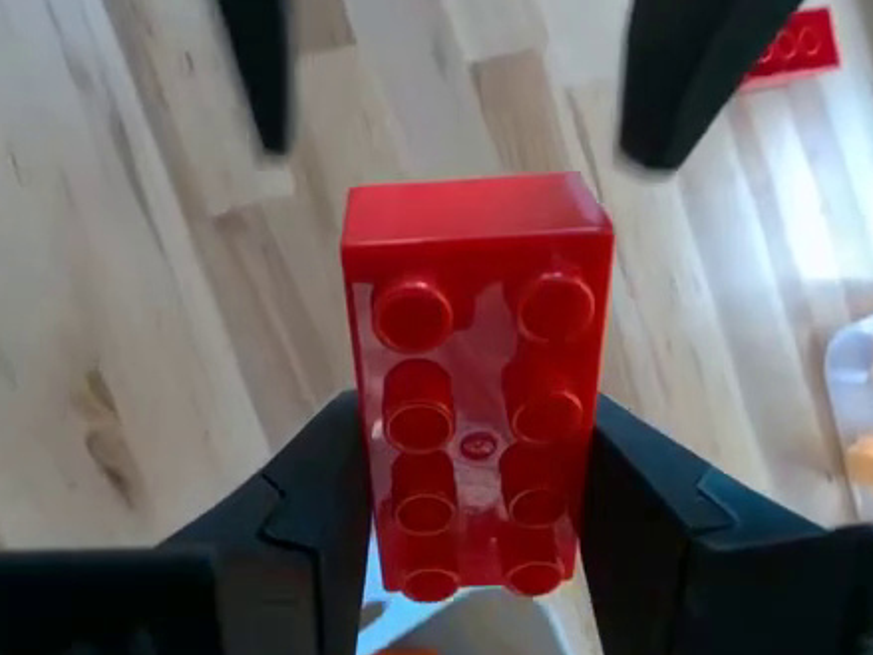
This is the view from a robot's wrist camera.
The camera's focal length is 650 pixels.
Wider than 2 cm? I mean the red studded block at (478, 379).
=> yes
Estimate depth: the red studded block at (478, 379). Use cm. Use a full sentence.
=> The z-distance from the camera to the red studded block at (478, 379) is 8.2 cm.
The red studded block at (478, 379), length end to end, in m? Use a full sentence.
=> Taking its longest dimension, the red studded block at (478, 379) measures about 0.061 m.
